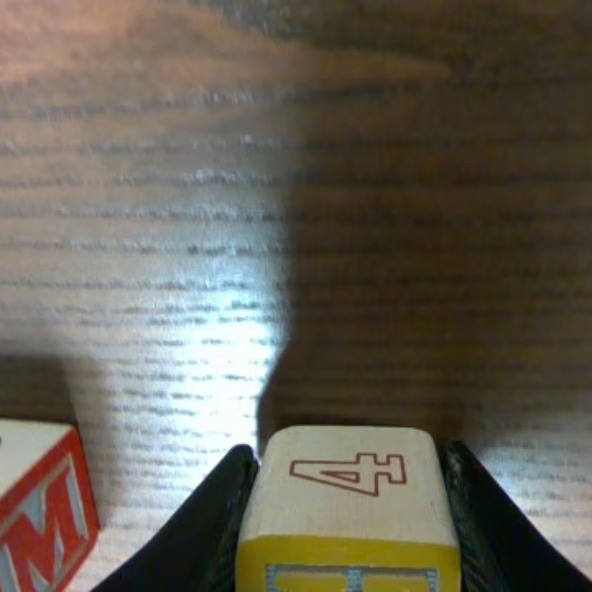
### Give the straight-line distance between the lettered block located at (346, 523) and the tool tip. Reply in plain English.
Measured at the fingertips, my distance to the lettered block located at (346, 523) is 24 millimeters.

